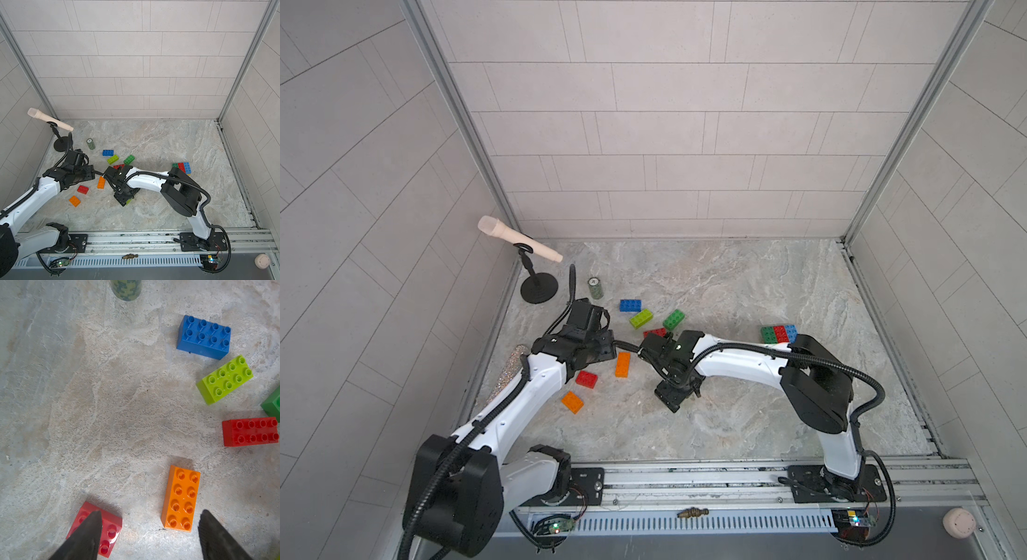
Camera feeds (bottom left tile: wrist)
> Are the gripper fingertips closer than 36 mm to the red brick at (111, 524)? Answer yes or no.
No.
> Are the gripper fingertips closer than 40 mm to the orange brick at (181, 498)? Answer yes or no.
No.
